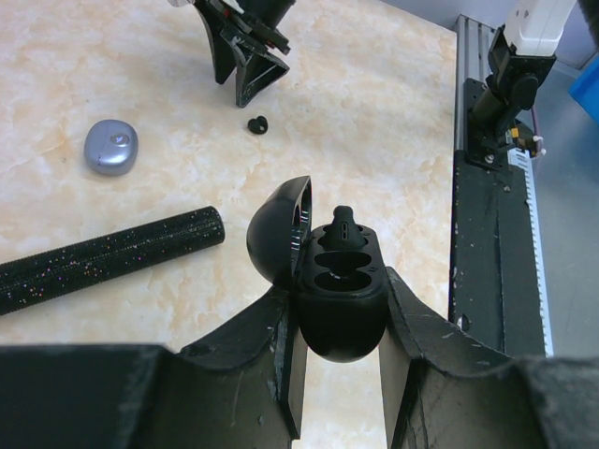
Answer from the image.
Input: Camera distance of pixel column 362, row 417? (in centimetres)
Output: 36.6
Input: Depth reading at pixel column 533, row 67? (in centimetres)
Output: 49.2
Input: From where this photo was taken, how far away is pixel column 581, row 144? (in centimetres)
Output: 65.8
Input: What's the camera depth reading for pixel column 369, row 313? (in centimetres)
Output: 10.0
